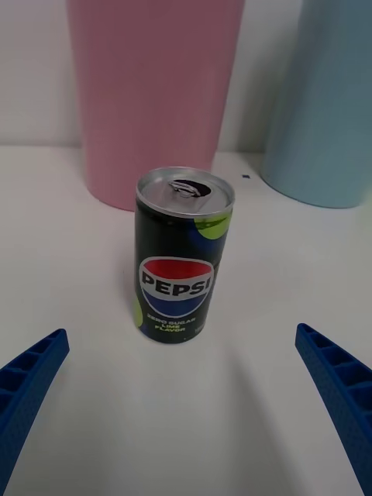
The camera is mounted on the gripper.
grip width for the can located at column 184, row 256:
4.8cm
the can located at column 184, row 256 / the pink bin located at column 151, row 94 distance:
16.8cm
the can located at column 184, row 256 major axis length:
11.0cm
